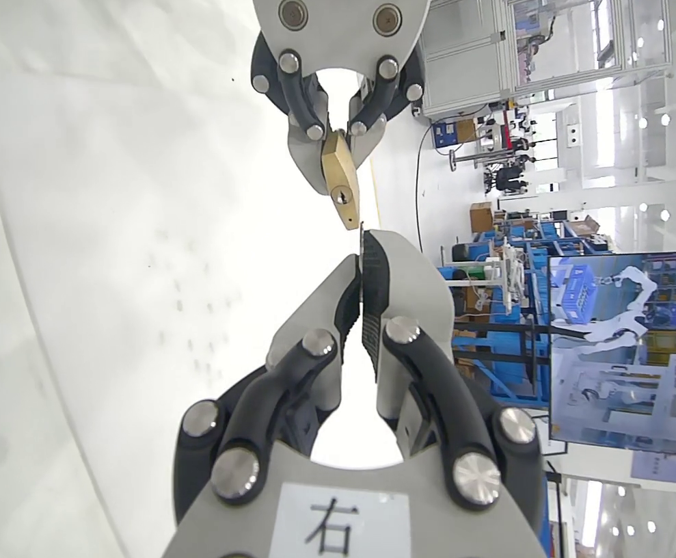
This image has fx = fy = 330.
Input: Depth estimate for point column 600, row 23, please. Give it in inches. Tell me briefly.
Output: The camera sees point column 600, row 23 at a depth of 92.3 inches.
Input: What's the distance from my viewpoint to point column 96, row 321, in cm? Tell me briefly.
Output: From where the picture was taken, point column 96, row 321 is about 18.5 centimeters away.
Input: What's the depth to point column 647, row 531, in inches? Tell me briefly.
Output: Point column 647, row 531 lies at roughly 223.6 inches from the camera.
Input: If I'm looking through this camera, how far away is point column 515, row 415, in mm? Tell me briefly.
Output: Point column 515, row 415 appears at a camera distance of 74 millimeters.
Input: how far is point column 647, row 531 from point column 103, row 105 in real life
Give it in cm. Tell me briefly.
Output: The distance separating point column 103, row 105 and point column 647, row 531 is roughly 953.8 centimeters.
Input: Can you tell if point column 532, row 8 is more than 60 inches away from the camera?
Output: yes
